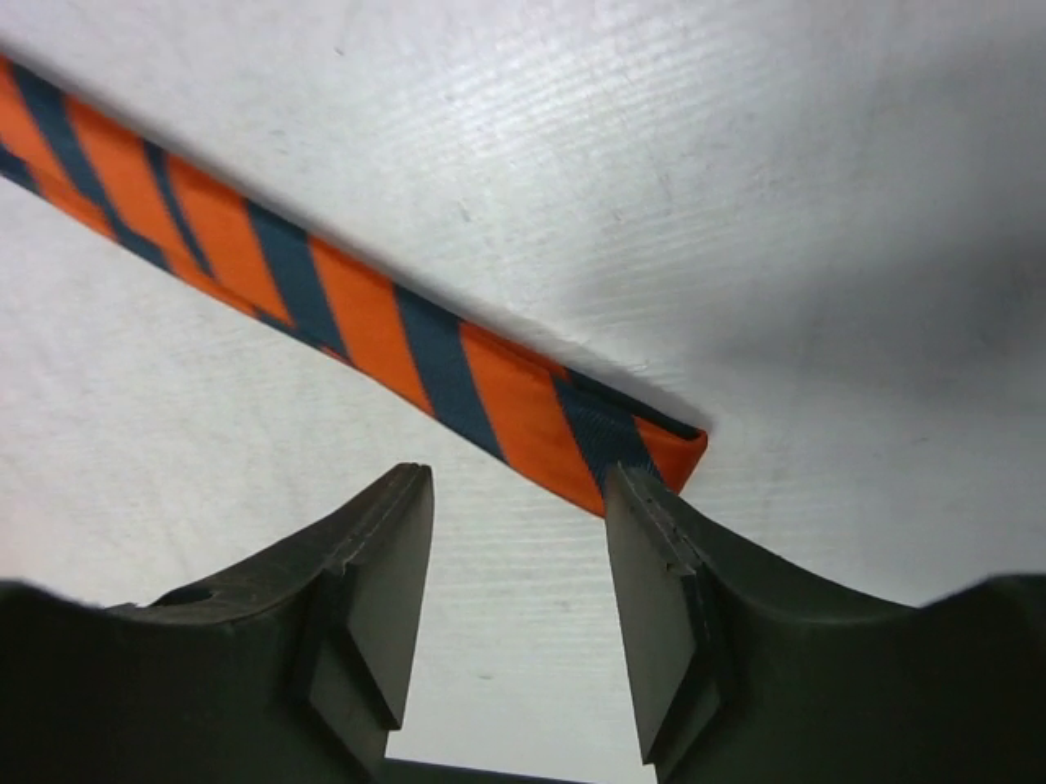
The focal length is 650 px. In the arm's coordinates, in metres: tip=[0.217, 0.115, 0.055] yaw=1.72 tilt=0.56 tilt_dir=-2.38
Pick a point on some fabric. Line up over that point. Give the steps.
Fabric: at (531, 412)
Spot straight below the gripper: (562, 393)
Error right in the image: about -0.009 m
Error up in the image: about -0.008 m
Image right, in the arm's axes = (cos(yaw), sin(yaw)) = (cos(1.72), sin(1.72)) = (-0.149, 0.989)
Image up, in the arm's axes = (-sin(yaw), cos(yaw)) = (-0.989, -0.149)
Move = error right * image right + error up * image up = -0.009 * (-0.149, 0.989) + (-0.008) * (-0.989, -0.149) = (0.009, -0.008) m
Goal = tip + move = (0.217, 0.115) + (0.009, -0.008) = (0.226, 0.107) m
Distance to move = sqrt(0.009^2 + (-0.008)^2) = 0.012 m
Lined up to begin with (within 0.02 m)? 0.012 < 0.02, so yes
